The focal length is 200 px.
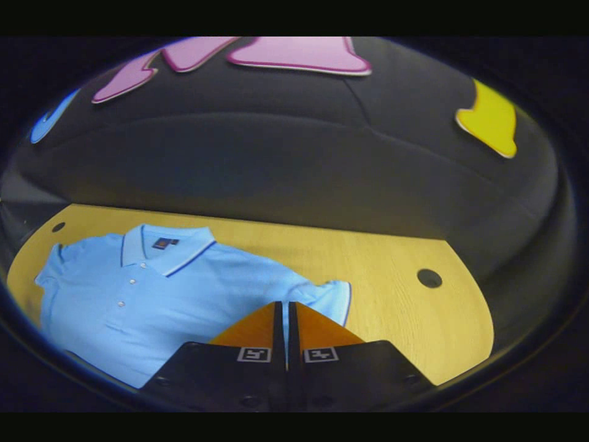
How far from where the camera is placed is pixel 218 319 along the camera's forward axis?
0.626 feet

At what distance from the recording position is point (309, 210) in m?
0.355

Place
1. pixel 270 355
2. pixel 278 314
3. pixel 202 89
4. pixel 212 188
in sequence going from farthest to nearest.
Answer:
pixel 212 188
pixel 202 89
pixel 278 314
pixel 270 355

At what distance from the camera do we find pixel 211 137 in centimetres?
24.4

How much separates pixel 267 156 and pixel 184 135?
0.134 m

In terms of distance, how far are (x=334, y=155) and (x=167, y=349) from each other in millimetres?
361

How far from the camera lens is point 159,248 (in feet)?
0.883

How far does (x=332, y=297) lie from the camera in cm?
24.2

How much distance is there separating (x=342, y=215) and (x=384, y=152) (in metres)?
0.154

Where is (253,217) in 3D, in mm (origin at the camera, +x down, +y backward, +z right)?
(-9, -372, -79)

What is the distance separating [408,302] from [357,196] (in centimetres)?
22.1

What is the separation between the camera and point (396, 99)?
19.4 centimetres

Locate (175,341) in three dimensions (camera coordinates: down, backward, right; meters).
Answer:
(0.152, -0.148, -0.131)

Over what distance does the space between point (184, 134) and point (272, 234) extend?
249 millimetres

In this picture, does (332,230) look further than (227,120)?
Yes

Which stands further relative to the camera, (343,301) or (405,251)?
(405,251)

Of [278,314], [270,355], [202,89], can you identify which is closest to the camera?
[270,355]

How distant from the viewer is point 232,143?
0.836 feet

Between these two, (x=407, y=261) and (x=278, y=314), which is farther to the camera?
(x=407, y=261)

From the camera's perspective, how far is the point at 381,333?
201mm

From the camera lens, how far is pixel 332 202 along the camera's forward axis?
0.340 m

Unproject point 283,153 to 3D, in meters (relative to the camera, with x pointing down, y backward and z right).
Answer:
(-0.112, -0.270, -0.016)

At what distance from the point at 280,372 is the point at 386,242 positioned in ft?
1.259
